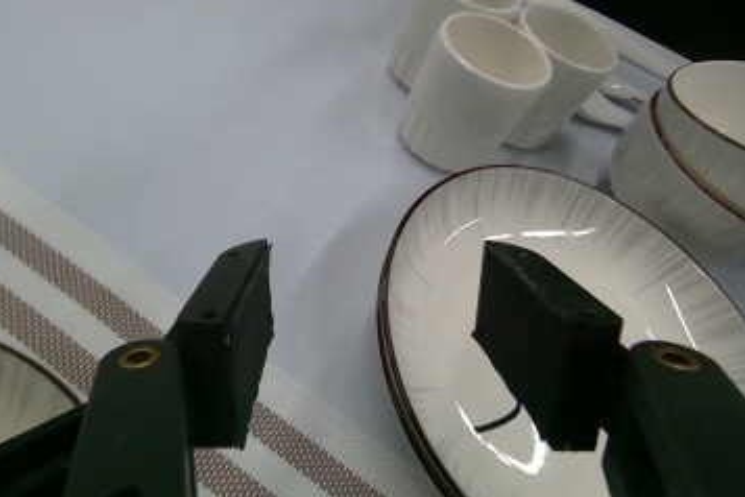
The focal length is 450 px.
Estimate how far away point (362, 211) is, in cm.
23.9
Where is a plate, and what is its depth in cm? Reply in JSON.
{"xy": [522, 205], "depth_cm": 23.2}
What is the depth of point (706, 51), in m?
0.466
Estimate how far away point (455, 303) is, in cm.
20.4
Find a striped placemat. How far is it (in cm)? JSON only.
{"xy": [5, 274], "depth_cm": 17.6}
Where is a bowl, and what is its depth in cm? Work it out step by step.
Position in the image: (656, 184)
Edges: (627, 130), (740, 264)
Size in pixels = √((740 - 627)² + (264 - 130)²) = 175 px
Actual size ≈ 8.9 cm
Depth = focal length × actual size / size in pixels = 450 × 8.9 / 175 = 22.9 cm
